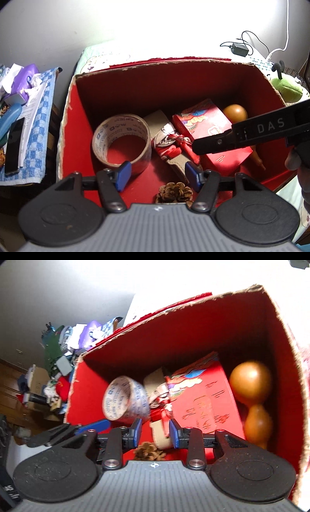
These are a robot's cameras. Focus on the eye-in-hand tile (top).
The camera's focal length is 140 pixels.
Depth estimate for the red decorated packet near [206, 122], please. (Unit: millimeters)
approx. 234 millimeters
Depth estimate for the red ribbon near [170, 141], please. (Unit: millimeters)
approx. 224 millimeters
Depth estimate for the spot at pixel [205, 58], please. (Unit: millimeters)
approx. 192 millimeters
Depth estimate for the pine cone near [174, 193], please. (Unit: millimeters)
approx. 177 millimeters
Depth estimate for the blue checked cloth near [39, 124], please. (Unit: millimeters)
approx. 285 millimeters
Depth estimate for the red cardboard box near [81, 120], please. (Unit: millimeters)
approx. 174 millimeters
